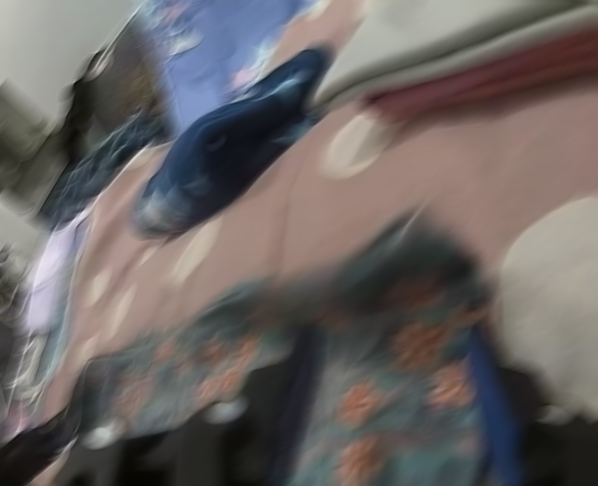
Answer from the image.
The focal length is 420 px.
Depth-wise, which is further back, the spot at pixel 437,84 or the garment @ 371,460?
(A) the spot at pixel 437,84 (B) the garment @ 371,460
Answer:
A
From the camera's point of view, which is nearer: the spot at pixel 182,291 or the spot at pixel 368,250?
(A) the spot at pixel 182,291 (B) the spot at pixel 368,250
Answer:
B
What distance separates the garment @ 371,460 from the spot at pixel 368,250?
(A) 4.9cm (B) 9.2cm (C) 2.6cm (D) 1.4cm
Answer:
B
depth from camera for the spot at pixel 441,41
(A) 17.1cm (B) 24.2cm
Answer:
A
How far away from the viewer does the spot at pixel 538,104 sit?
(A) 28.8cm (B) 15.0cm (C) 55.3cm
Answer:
B
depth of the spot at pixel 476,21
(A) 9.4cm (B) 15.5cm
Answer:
B
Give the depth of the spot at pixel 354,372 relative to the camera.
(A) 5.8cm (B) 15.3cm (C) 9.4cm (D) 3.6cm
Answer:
B
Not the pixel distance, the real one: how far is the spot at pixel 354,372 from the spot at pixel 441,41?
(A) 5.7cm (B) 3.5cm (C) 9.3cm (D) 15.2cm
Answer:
D
